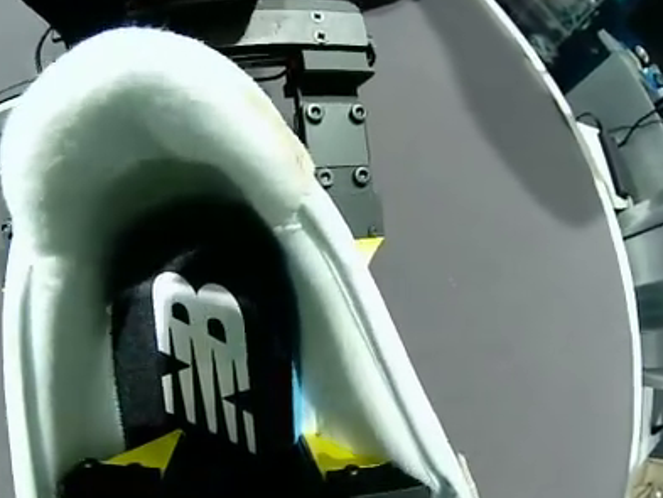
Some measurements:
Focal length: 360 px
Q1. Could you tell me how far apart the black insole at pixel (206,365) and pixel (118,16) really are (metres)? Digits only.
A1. 0.111

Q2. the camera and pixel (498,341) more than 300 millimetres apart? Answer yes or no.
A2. No.

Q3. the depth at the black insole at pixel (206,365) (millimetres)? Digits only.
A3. 98

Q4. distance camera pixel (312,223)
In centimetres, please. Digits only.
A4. 6.7

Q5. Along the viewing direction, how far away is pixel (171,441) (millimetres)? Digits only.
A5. 85

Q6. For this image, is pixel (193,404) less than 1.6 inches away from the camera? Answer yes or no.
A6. No.

